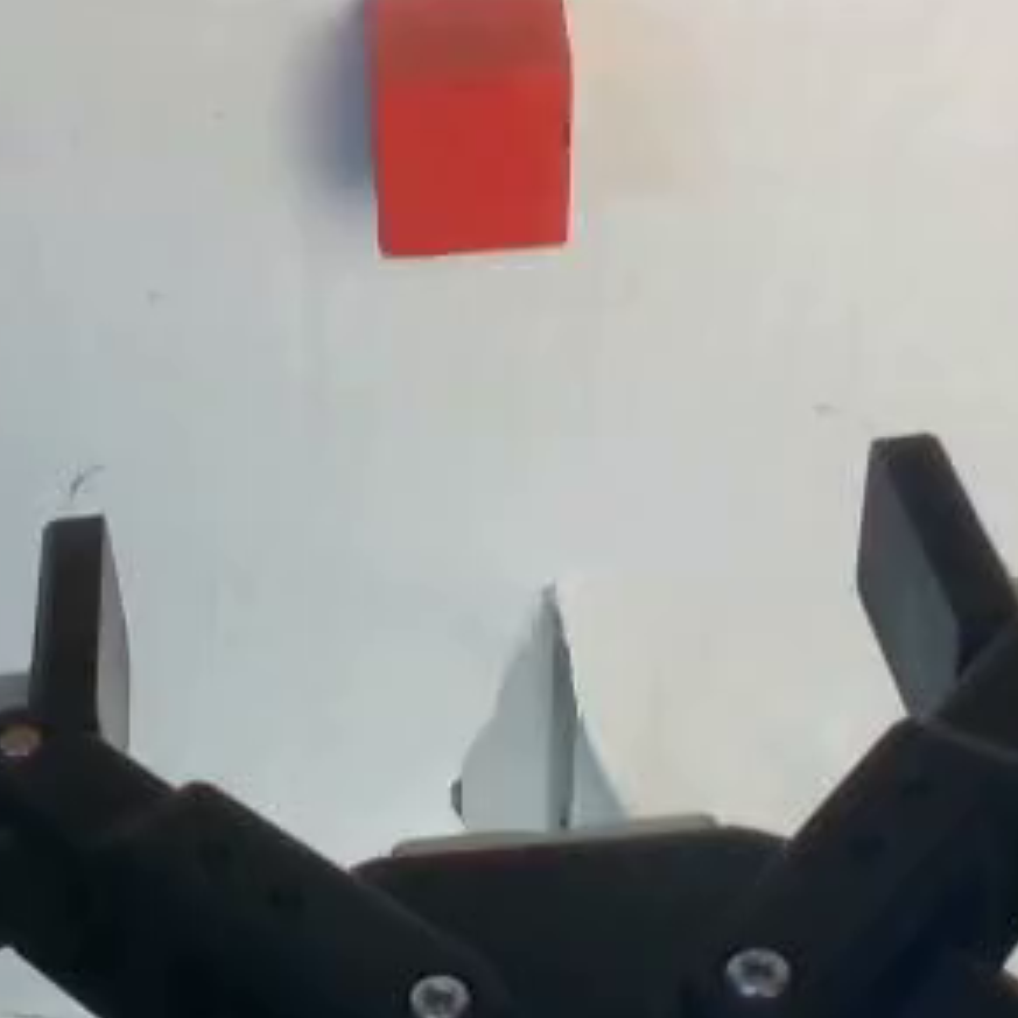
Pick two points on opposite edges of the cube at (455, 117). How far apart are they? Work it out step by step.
Actual span: about 4.8 cm
Opposite edges: (372, 123), (570, 109)
Span in pixels = sqrt((570 - 372)^2 + (123 - 109)^2) = 198 px
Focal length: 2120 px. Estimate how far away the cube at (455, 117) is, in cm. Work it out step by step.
Depth = focal length * actual span / span in pixels = 2120 * 4.8 / 198 = 51.4 cm
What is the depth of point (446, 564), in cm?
69.4
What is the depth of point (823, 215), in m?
0.597
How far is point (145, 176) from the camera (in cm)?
59.1
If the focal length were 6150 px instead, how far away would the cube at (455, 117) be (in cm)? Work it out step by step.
Depth = focal length * actual span / span in pixels = 6150 * 4.8 / 198 = 149.1 cm
